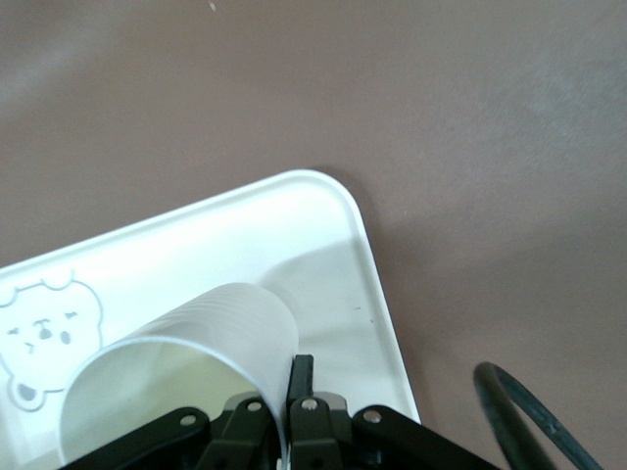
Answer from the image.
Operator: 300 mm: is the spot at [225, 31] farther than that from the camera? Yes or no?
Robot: No.
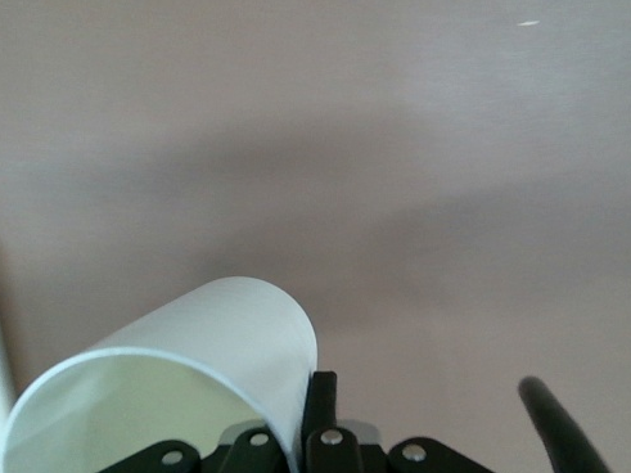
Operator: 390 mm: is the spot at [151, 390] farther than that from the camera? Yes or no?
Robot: No.
